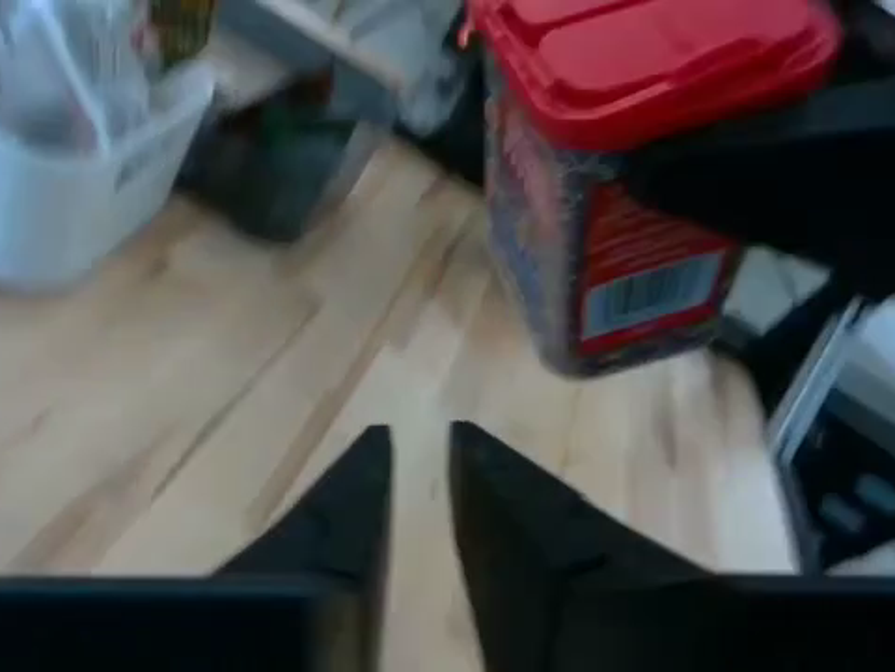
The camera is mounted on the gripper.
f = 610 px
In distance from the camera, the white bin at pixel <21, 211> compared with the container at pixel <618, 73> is farther.
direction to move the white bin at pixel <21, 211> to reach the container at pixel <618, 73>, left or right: right
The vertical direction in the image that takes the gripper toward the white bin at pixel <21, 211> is up.
